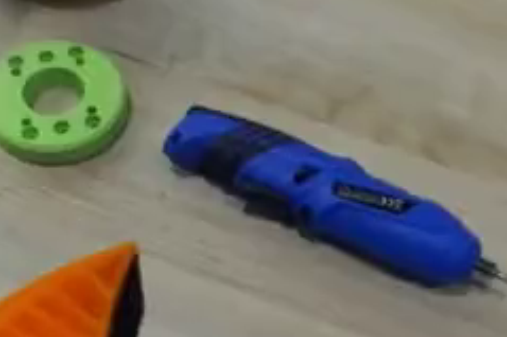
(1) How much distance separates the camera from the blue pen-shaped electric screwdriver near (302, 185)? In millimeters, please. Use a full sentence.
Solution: From where the picture was taken, the blue pen-shaped electric screwdriver near (302, 185) is about 464 mm away.
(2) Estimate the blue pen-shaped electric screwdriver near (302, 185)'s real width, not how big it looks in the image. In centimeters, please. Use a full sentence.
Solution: To fit around the blue pen-shaped electric screwdriver near (302, 185), the fingers should spread 5.1 cm.
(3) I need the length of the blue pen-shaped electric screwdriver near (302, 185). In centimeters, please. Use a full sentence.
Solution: The estimate for the length of the blue pen-shaped electric screwdriver near (302, 185) is 22.3 cm.
